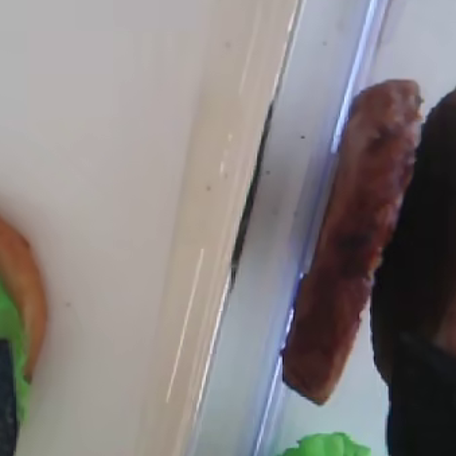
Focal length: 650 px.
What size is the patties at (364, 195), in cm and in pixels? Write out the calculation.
True size: about 8.2 cm
Edges: (307, 399), (398, 79)
Apparent size = sqrt((398 - 307)^2 + (399 - 79)^2) = 333 px
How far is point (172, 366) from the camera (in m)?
0.246
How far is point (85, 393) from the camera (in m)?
0.251
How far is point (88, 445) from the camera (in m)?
0.255
